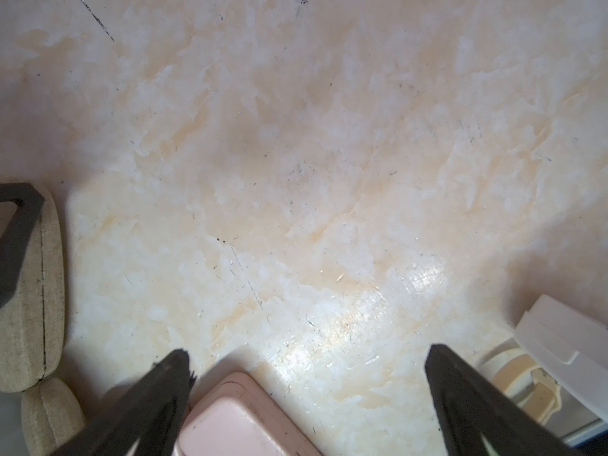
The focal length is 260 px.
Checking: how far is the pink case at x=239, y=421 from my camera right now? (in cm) 20.5
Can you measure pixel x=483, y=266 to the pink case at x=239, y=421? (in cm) 22.7
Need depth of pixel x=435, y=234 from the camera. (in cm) 20.6
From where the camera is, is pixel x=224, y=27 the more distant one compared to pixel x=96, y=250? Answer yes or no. No
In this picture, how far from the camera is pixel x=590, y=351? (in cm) 14.3
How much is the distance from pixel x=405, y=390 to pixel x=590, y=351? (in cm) 12.7
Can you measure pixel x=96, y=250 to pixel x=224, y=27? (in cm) 20.8
